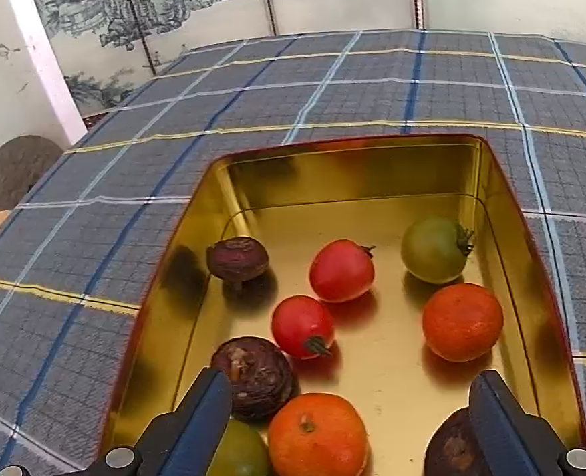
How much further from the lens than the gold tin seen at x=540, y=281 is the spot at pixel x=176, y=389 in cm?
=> 5.0
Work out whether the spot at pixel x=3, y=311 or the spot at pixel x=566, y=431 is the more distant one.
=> spot at pixel x=3, y=311
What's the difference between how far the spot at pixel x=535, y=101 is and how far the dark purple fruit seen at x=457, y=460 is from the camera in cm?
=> 21.9
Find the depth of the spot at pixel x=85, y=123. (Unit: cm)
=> 160.9
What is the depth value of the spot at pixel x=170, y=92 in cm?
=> 54.6
